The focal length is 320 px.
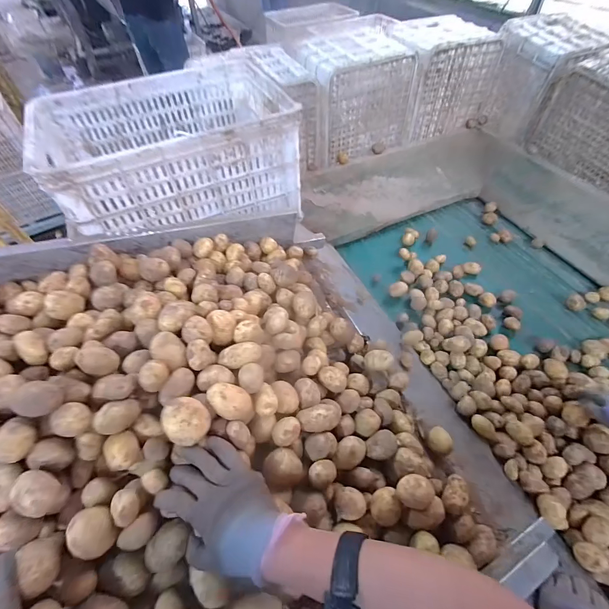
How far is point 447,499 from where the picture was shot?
0.468 metres

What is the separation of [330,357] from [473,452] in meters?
0.355

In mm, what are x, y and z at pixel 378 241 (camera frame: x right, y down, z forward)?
(254, -218, 1110)

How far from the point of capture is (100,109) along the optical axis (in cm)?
78.1

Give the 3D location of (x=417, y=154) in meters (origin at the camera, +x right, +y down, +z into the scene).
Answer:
(0.449, -0.594, 1.277)

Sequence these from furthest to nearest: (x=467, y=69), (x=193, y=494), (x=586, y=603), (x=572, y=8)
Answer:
(x=572, y=8), (x=467, y=69), (x=586, y=603), (x=193, y=494)

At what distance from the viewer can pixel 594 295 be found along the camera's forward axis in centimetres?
92.4

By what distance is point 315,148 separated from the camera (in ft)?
3.697

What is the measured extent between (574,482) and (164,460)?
77.5 cm

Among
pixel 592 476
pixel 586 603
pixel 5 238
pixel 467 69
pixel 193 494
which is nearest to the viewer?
pixel 193 494

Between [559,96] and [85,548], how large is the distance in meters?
1.537

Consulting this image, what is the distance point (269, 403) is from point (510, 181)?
1.234m

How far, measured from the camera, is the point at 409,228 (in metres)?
1.105

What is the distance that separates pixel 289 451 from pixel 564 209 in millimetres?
1203

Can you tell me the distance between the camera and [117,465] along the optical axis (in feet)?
1.252

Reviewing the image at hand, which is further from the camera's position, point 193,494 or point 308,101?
point 308,101

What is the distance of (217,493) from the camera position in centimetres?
37.1

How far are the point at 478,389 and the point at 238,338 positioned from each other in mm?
611

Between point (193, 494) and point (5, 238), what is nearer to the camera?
point (193, 494)

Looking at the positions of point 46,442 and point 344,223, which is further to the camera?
point 344,223

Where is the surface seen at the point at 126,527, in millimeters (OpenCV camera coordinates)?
(-205, 257, 371)

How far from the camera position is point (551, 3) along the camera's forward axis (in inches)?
64.09

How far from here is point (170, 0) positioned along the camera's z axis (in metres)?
1.861
